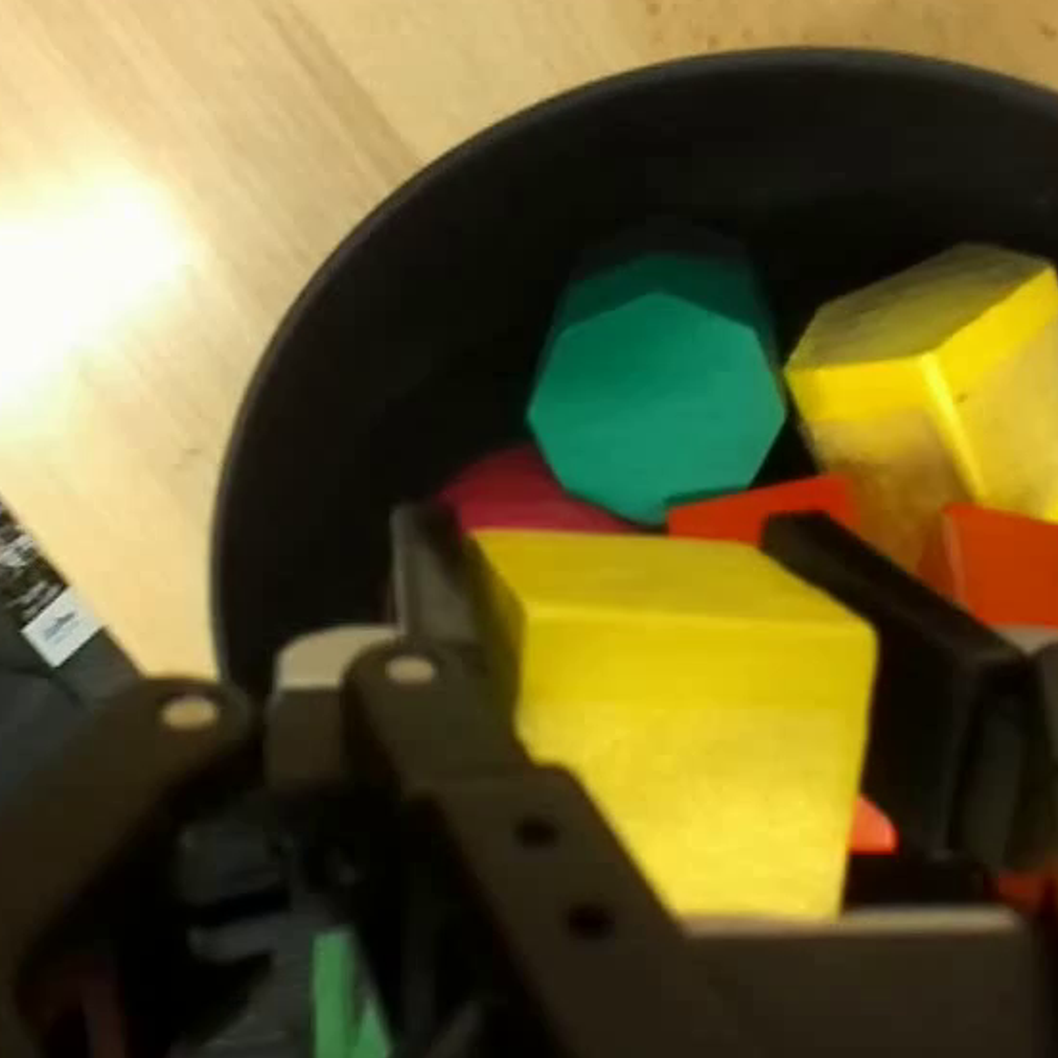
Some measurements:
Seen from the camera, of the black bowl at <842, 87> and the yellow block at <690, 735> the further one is the black bowl.
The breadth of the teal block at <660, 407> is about 42 millimeters.
